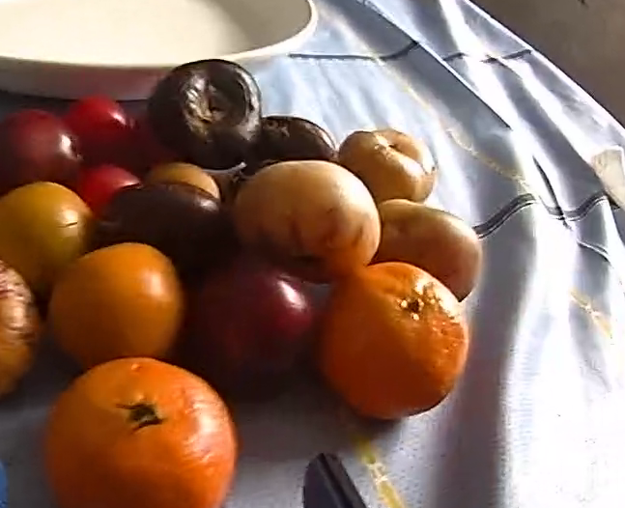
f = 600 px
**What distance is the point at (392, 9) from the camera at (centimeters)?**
That's 48.9 centimeters.

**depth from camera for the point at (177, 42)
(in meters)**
0.327 meters, roughly.

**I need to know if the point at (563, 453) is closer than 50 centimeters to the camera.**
yes

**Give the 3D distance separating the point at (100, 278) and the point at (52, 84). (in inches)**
About 4.6 inches.

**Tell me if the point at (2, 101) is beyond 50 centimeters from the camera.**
no

